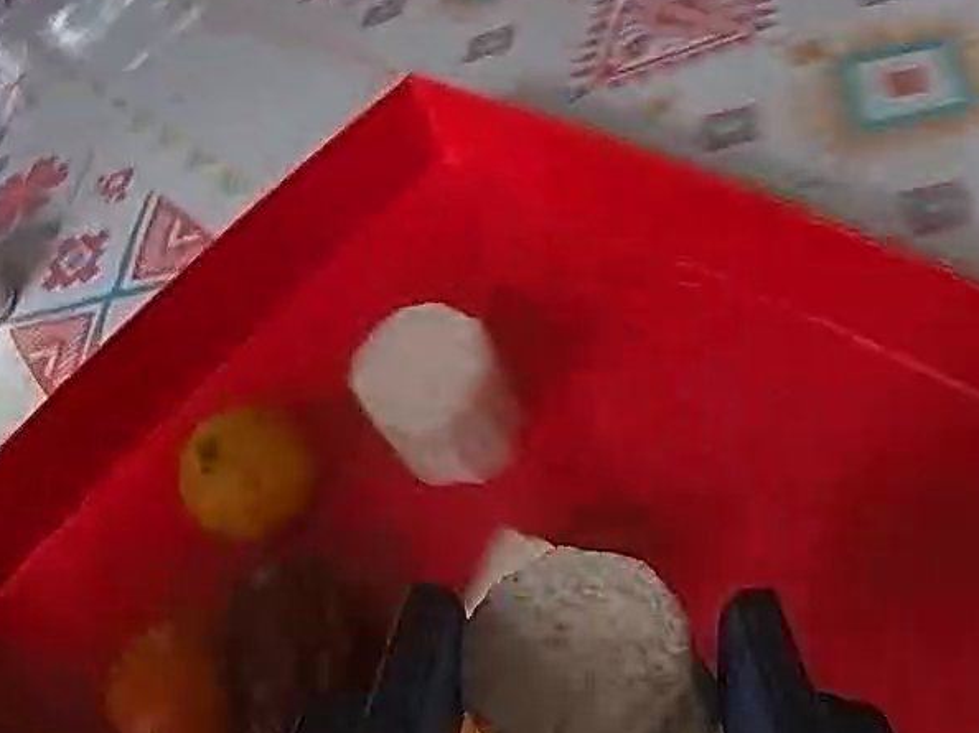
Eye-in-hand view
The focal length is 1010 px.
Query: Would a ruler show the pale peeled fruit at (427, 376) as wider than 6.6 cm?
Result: Nope
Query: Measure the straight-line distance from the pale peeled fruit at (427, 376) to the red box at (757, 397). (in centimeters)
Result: 7.5
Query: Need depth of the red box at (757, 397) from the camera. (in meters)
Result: 0.231
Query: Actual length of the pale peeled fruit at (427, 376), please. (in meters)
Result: 0.044
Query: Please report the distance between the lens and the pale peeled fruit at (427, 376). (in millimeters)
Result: 221
